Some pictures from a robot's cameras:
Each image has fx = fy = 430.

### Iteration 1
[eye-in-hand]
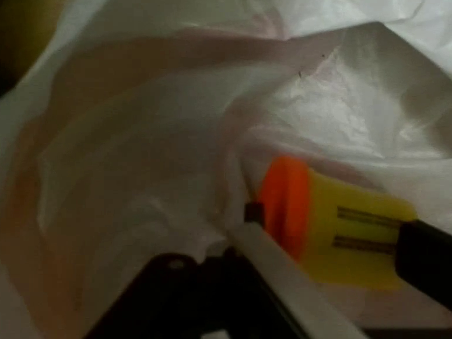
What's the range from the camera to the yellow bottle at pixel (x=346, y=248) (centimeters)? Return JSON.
{"estimate_cm": 14.4}
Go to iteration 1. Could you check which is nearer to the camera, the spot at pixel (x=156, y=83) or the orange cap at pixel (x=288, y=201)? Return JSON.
{"estimate": "orange cap at pixel (x=288, y=201)"}
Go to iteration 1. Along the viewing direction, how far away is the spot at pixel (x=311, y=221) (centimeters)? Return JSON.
{"estimate_cm": 14.0}

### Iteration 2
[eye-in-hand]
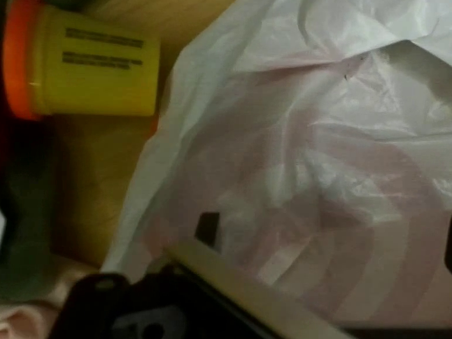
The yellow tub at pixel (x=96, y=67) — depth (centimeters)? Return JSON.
{"estimate_cm": 17.5}
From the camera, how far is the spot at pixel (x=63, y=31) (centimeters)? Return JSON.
{"estimate_cm": 17.2}
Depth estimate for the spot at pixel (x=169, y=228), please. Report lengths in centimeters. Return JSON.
{"estimate_cm": 23.1}
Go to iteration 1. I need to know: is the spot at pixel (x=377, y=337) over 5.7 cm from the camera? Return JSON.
{"estimate": true}
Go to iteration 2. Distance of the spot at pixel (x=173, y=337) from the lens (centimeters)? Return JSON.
{"estimate_cm": 11.3}
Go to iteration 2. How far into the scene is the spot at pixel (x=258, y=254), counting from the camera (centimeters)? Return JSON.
{"estimate_cm": 22.9}
